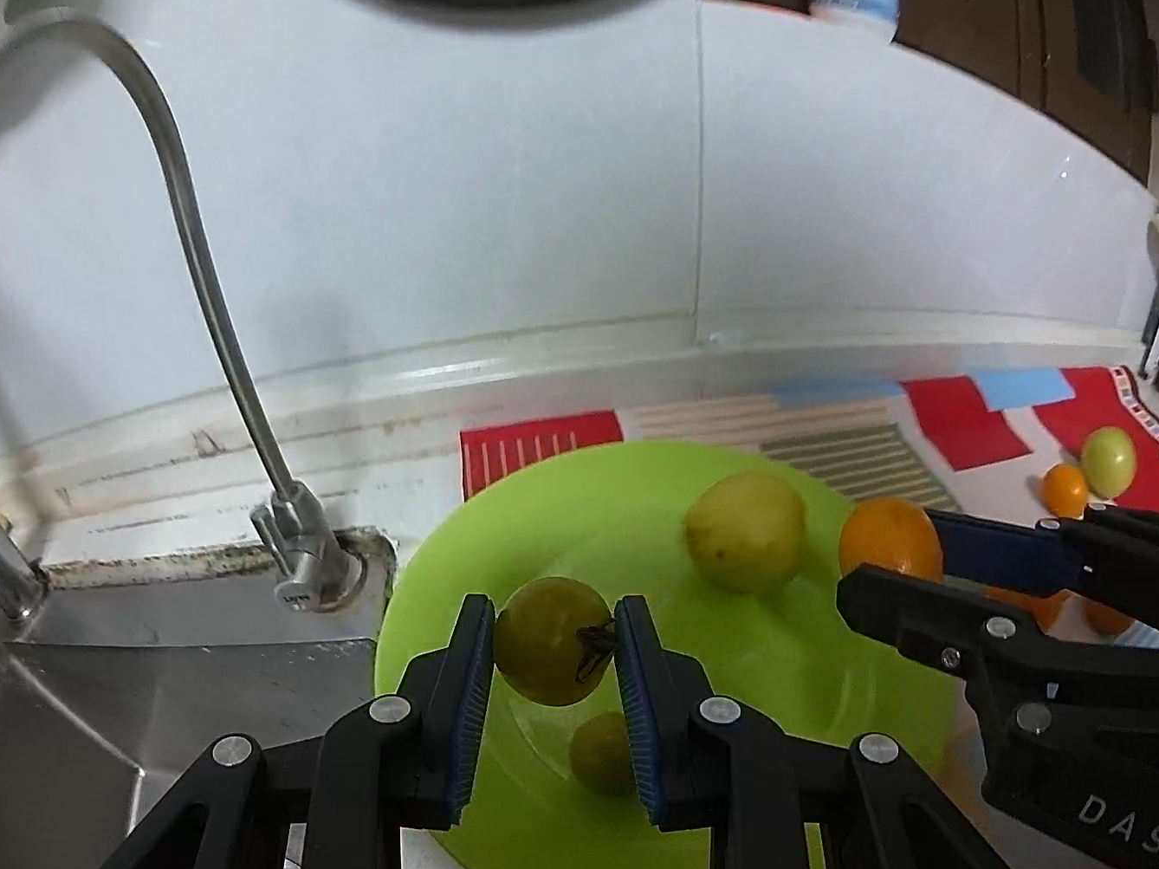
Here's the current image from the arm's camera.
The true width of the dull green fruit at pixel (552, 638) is 1 in.
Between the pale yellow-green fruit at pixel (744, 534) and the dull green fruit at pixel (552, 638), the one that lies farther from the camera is the pale yellow-green fruit.
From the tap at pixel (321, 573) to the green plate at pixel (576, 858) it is 6 in.
